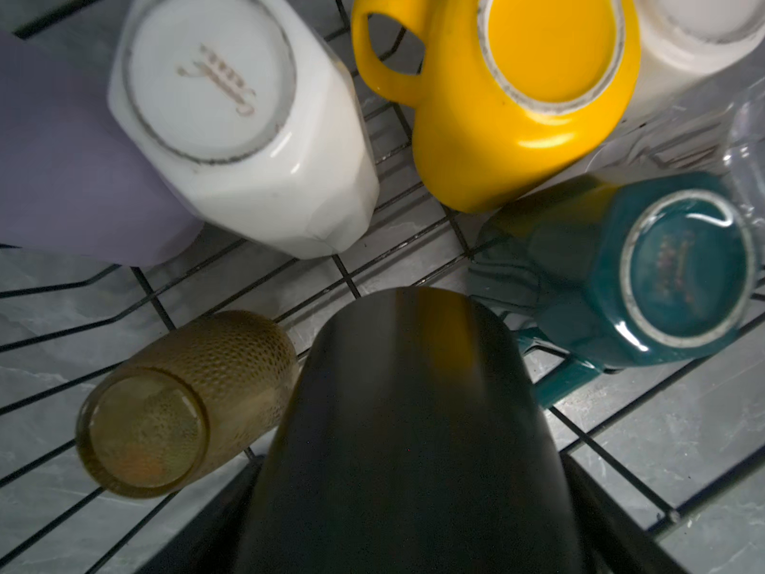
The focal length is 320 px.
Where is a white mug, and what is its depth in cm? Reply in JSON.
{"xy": [234, 100], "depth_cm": 9.1}
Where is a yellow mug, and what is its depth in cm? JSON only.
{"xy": [518, 94], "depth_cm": 10.8}
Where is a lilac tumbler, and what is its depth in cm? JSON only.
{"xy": [72, 194], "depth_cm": 12.3}
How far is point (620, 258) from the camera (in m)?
0.101
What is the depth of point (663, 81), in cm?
13.9
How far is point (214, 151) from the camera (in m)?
0.091
